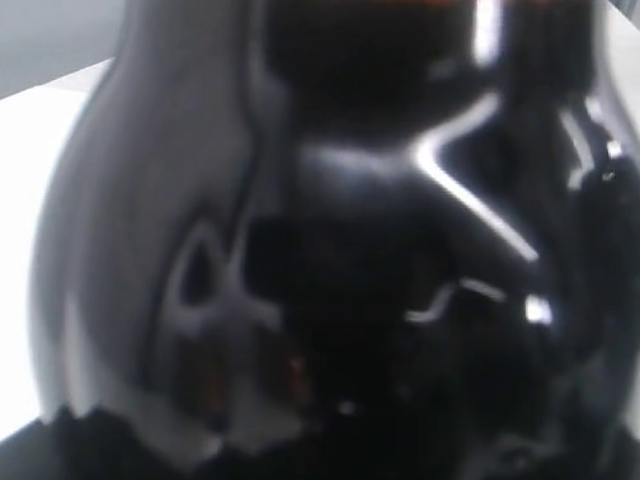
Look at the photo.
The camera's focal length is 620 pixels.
Query: Which is farther away in this picture, the spot at pixel (66,53) or the spot at pixel (22,173)?
Result: spot at pixel (66,53)
Query: Tell me the distance from the viewpoint to the spot at pixel (86,83). In millimeters, please.
Result: 615
Query: What's the z-distance of the spot at pixel (97,29) from the camera, in millimeters?
Result: 1158
Query: How much distance separates the camera from the spot at pixel (31,113), in millimeters?
Result: 537
Query: From where this photo was taken, how far away is the spot at pixel (635,1), in millimeters?
Result: 2598
